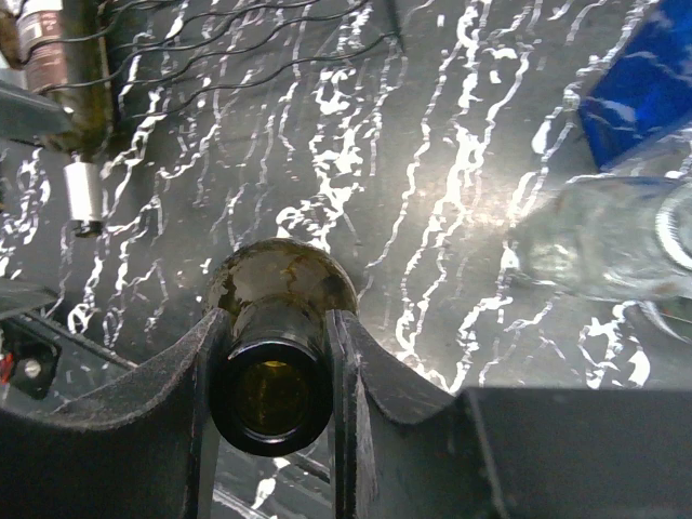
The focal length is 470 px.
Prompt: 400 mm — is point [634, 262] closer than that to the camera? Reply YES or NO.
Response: YES

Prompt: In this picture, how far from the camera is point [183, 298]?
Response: Roughly 468 mm.

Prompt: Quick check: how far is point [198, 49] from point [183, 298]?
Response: They're about 255 mm apart.

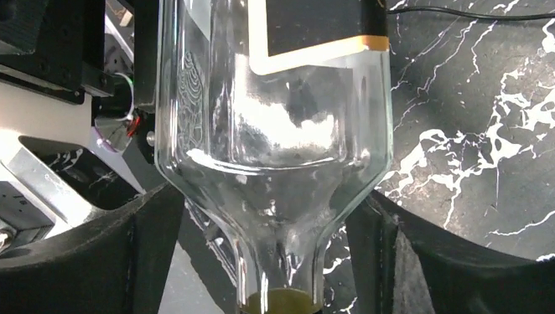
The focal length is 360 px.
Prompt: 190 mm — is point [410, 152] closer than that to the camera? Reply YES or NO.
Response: NO

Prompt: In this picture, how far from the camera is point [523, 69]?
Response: Roughly 268 mm.

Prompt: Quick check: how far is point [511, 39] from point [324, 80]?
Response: They're about 248 mm apart.

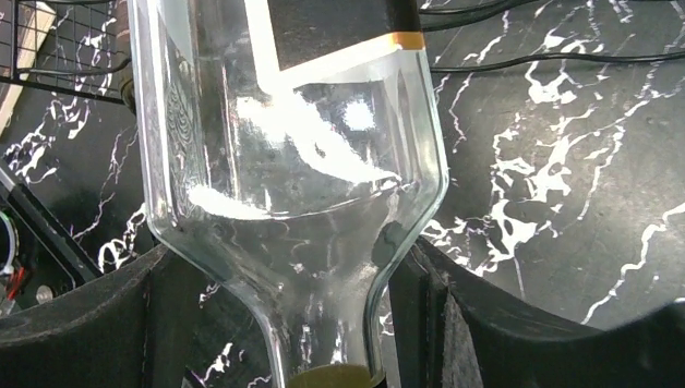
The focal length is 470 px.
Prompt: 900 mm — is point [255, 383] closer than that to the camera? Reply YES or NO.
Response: YES

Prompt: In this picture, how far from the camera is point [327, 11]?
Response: Roughly 109 mm.

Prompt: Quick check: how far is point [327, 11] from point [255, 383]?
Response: They're about 311 mm apart.

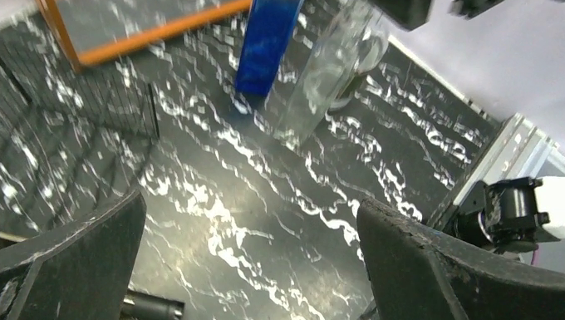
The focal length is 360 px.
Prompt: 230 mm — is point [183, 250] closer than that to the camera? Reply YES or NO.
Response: NO

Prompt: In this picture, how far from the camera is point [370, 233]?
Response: Roughly 133 mm.

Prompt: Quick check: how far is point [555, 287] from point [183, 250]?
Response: They're about 465 mm apart.

